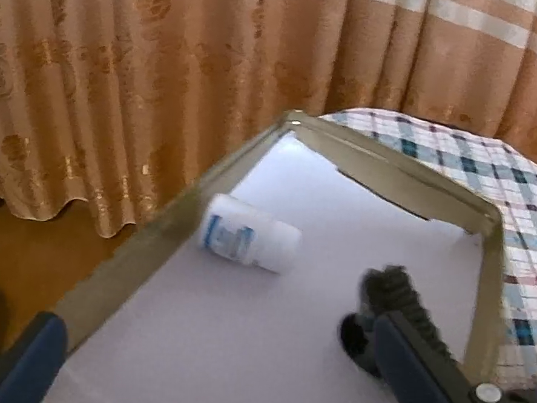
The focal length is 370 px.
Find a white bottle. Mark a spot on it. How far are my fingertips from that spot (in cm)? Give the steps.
Where the fingertips would meet: at (218, 306), depth ≈ 13.1 cm
White bottle: at (237, 231), depth ≈ 21.7 cm
Ahead = object depth − fingertip depth = 21.7 − 13.1 = 8.6 cm
Right of the fingertips ≈ 1.1 cm
Down from the fingertips ≈ -2.2 cm
Straight-line distance = √(ahead² + right² + down²) = √(8.6² + 1.1² + (-2.2)²) = 8.9 cm
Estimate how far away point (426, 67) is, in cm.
49.6
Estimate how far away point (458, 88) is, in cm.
50.2
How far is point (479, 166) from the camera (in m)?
0.350
